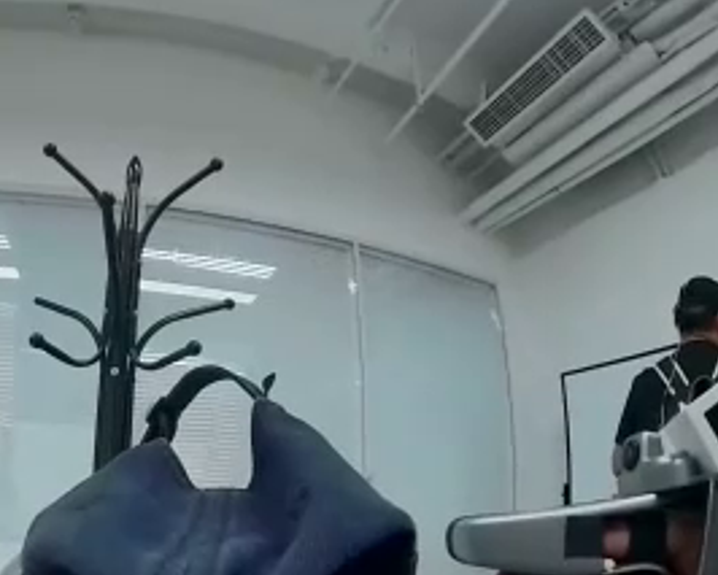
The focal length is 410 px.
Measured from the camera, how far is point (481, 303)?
2.64 m

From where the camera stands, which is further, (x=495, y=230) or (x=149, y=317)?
(x=495, y=230)

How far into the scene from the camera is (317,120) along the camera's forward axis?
2.55m

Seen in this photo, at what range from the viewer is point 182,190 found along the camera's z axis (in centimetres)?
63.9

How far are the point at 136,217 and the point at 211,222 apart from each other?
4.278ft

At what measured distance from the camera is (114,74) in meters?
1.98

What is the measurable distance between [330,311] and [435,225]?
3.391ft

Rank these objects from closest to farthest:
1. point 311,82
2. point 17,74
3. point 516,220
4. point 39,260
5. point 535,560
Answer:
point 535,560 < point 39,260 < point 17,74 < point 311,82 < point 516,220

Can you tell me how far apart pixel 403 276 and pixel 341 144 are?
2.867 ft

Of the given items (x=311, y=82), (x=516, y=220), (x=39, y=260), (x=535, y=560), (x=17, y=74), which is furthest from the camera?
(x=516, y=220)

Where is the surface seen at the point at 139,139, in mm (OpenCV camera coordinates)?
(-1013, -801, 1859)

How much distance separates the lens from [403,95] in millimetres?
2972

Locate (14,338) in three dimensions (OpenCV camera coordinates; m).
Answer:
(-1.273, 0.128, 1.171)

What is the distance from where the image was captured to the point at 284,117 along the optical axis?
242.4 cm

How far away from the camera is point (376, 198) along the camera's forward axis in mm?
2496

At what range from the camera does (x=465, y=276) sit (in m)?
2.65

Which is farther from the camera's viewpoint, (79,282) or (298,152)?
(298,152)

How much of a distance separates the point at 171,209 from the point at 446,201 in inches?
69.50

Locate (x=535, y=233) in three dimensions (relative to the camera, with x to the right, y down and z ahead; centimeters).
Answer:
(120.1, -38.7, 300.2)

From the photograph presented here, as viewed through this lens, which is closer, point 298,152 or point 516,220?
point 298,152

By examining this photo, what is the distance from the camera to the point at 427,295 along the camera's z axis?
7.871ft

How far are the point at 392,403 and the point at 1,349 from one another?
5.744ft

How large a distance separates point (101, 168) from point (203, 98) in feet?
2.56
